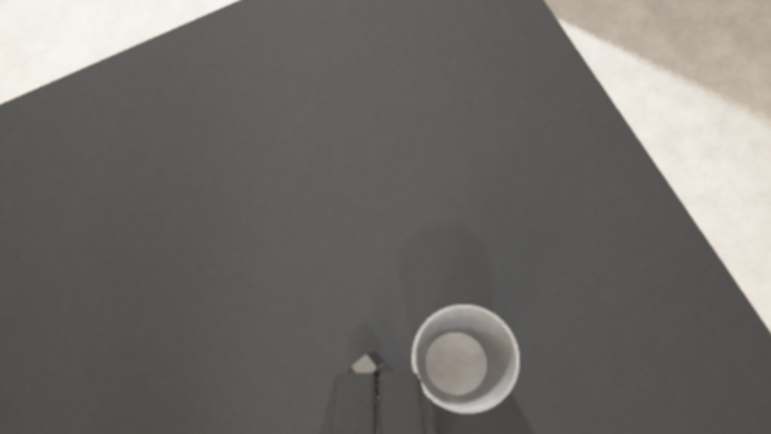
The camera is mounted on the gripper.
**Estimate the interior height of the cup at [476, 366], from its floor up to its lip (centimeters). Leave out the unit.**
6.2

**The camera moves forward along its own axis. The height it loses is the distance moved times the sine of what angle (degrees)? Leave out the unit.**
72

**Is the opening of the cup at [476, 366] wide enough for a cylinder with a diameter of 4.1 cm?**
Yes.

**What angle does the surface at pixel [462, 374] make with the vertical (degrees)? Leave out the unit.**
90

